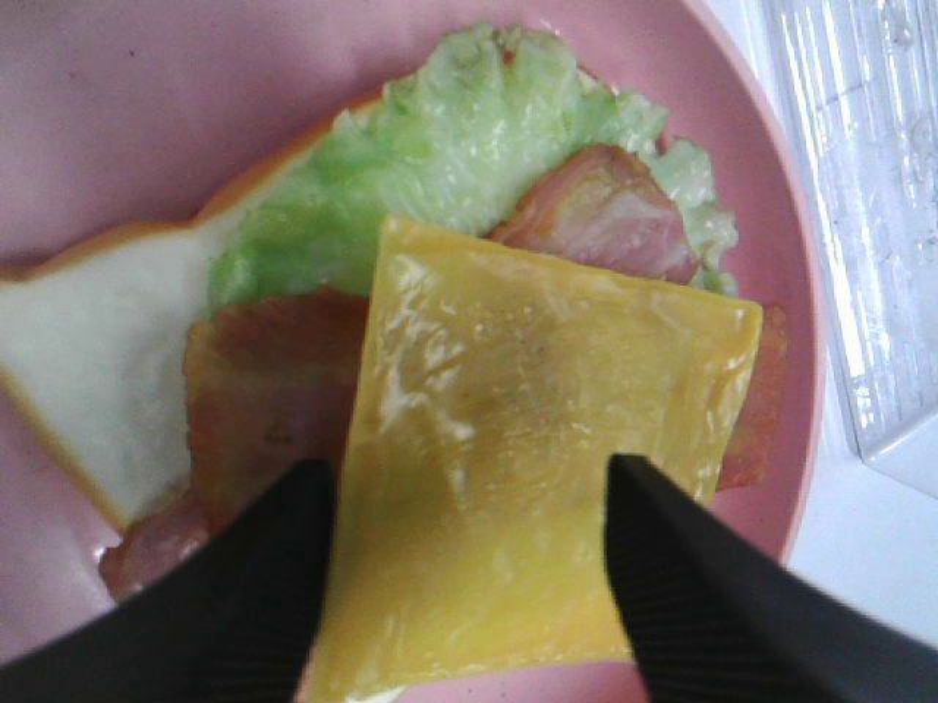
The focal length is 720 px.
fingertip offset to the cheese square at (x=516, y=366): right 0.009 m, up 0.019 m, forward 0.015 m
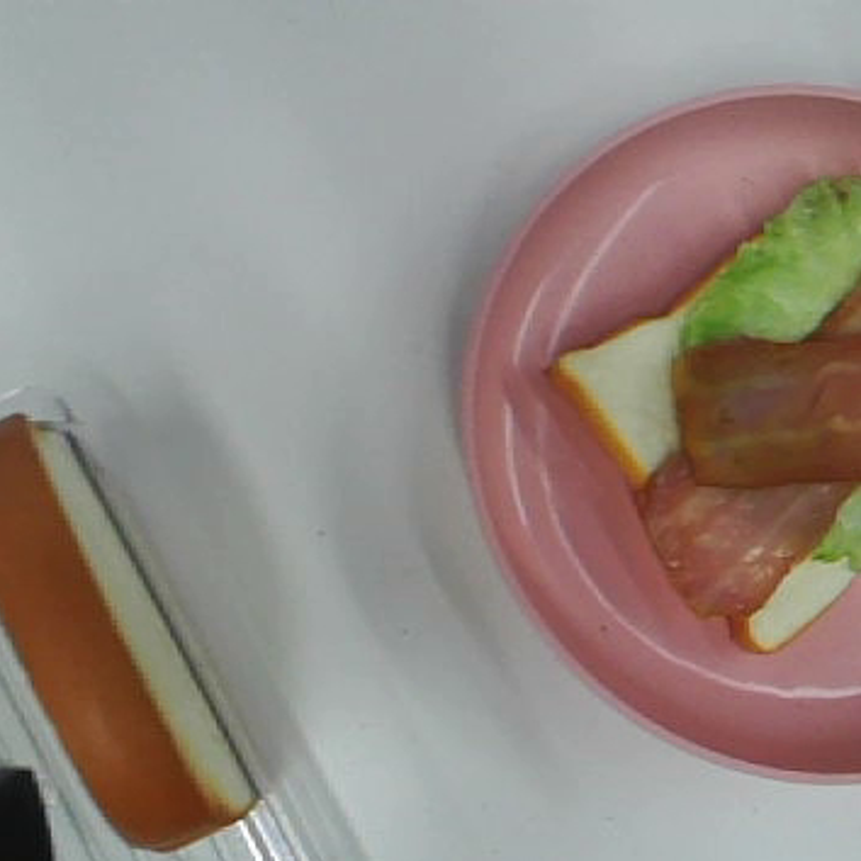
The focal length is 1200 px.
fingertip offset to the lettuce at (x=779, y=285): right 0.076 m, up 0.013 m, forward 0.258 m
